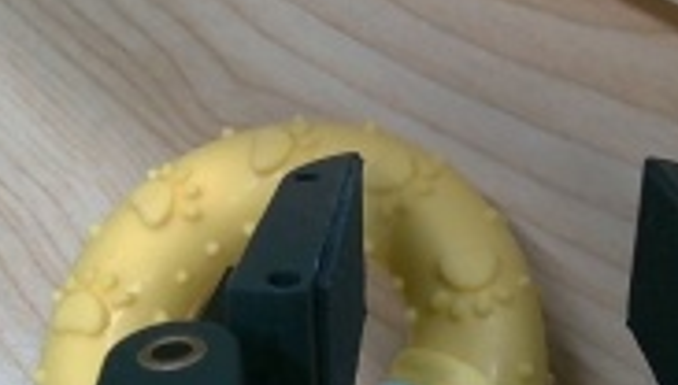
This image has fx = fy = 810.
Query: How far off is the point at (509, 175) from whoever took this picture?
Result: 5.2 inches.
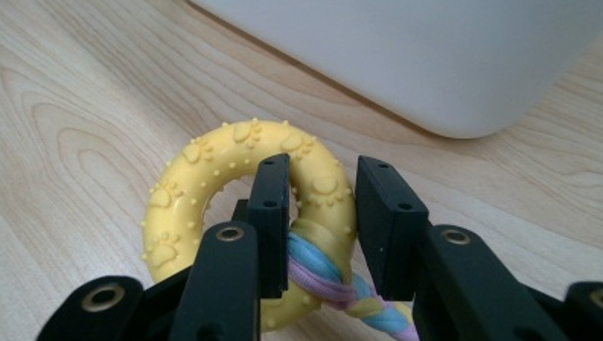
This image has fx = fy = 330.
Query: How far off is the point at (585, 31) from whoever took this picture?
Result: 4.2 inches.
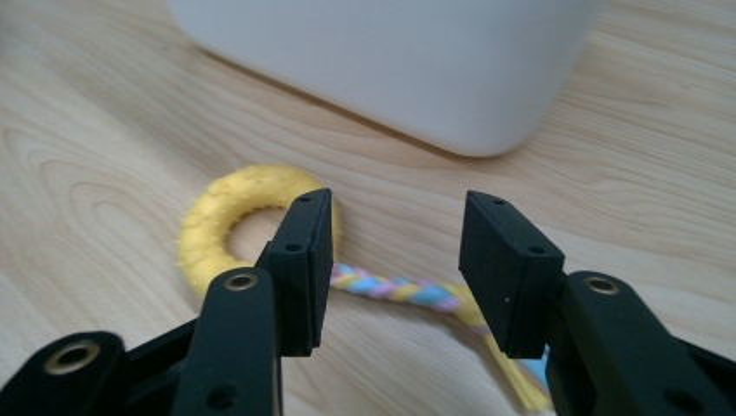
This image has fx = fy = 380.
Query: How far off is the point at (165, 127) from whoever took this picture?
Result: 8.7 inches.
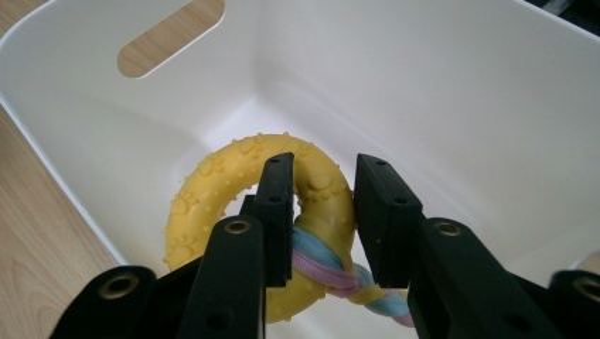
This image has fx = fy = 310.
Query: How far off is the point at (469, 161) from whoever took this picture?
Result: 8.5 inches.
